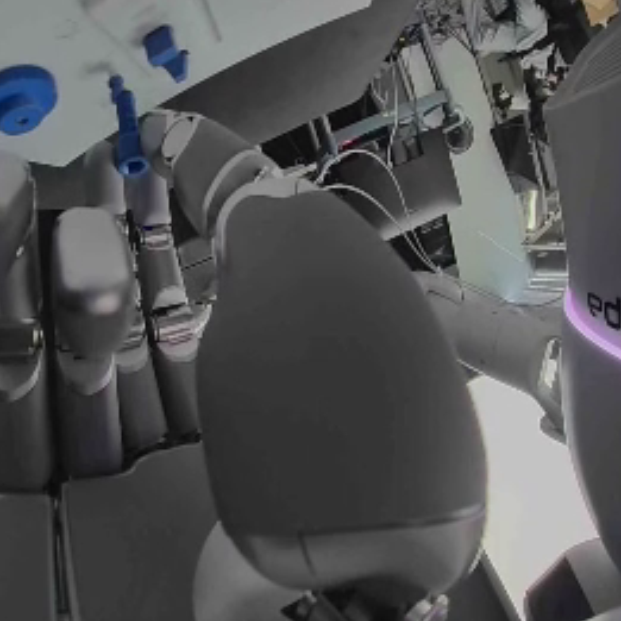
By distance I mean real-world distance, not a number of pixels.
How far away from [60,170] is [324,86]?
16.48 inches

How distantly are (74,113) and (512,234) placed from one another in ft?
11.853

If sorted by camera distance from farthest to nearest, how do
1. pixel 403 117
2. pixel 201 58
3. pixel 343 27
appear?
pixel 403 117
pixel 343 27
pixel 201 58

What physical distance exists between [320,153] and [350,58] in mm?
1070

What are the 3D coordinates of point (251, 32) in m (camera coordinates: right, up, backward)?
(-0.043, 0.195, -0.233)

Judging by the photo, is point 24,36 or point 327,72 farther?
point 327,72

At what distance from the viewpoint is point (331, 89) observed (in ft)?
1.670

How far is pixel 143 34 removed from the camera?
0.163m

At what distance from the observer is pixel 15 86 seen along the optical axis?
0.120m

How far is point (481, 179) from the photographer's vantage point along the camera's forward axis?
284.1cm

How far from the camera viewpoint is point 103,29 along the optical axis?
140 millimetres

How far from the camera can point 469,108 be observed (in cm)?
259.1

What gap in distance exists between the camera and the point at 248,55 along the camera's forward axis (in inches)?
10.77

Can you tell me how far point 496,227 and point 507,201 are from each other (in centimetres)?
23.6

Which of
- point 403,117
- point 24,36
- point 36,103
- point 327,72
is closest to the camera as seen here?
point 24,36

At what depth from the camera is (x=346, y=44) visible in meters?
0.355

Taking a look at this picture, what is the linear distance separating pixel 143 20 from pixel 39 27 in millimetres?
70

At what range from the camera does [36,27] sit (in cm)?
10.4

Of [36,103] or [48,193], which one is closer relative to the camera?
[36,103]

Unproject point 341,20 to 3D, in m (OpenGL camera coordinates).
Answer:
(0.047, 0.246, -0.292)

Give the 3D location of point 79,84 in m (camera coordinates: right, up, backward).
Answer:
(-0.172, 0.139, -0.173)

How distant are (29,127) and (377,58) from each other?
1.603ft

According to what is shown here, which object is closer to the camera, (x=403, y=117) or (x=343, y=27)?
(x=343, y=27)
